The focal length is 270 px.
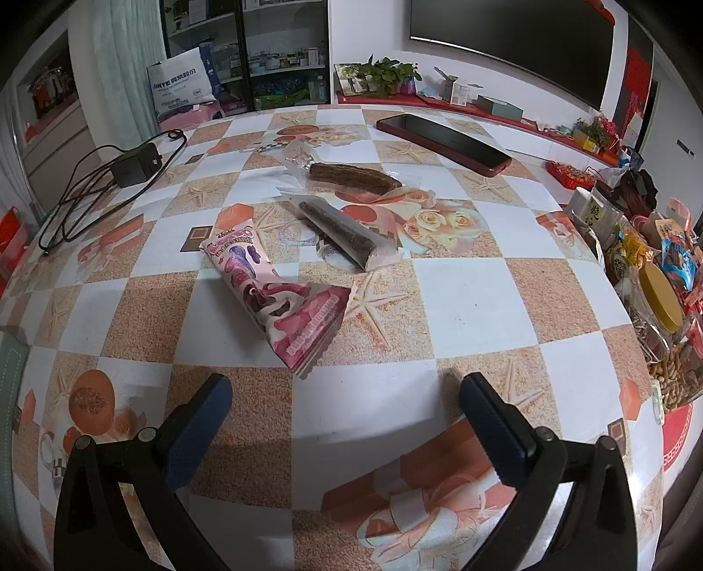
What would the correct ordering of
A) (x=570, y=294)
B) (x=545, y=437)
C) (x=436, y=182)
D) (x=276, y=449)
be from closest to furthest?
(x=545, y=437)
(x=276, y=449)
(x=570, y=294)
(x=436, y=182)

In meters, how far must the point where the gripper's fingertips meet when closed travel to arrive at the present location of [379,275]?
0.053

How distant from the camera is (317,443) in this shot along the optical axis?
96 mm

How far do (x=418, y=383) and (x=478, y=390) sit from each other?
2.9cm

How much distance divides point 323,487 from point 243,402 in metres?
0.049

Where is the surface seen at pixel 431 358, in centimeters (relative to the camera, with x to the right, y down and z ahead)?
(3.9, 2.7, 11.6)

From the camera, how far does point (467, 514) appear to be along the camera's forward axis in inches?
2.93

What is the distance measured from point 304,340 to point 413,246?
9.6 cm

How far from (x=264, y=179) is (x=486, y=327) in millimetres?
199

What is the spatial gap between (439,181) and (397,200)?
0.179 ft

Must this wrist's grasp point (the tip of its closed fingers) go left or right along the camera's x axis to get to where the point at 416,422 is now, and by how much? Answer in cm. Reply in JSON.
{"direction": "right", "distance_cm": 2.9}

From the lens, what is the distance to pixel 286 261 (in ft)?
0.494

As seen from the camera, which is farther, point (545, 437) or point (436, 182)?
point (436, 182)

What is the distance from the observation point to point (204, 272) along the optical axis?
0.147 m

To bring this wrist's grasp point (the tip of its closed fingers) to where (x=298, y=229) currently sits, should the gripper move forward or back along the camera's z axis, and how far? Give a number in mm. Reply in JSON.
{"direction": "forward", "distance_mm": 35}

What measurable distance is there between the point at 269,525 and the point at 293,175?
233 mm

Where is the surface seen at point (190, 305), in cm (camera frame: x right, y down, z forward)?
(-8.6, 0.3, 13.4)

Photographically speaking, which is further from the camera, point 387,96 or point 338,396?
point 387,96

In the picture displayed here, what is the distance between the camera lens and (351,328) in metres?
0.125

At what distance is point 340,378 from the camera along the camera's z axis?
112 mm

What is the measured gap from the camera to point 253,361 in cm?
11.6

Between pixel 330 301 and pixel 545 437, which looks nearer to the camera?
pixel 545 437

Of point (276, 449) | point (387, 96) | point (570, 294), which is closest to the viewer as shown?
point (276, 449)

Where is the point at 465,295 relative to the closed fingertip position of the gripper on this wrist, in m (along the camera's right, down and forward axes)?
(0.065, -0.037, 0.005)

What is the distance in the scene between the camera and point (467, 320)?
127mm

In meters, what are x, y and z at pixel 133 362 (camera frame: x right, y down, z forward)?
(-0.116, 0.034, 0.112)

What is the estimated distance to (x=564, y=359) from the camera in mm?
111
